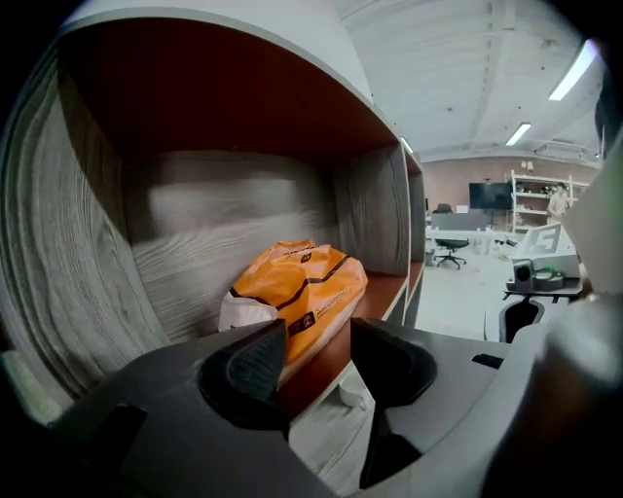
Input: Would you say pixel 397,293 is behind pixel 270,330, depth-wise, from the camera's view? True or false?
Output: true
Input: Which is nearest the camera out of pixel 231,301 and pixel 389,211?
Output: pixel 231,301
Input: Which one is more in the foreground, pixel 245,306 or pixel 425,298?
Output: pixel 245,306
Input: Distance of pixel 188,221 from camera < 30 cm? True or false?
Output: true
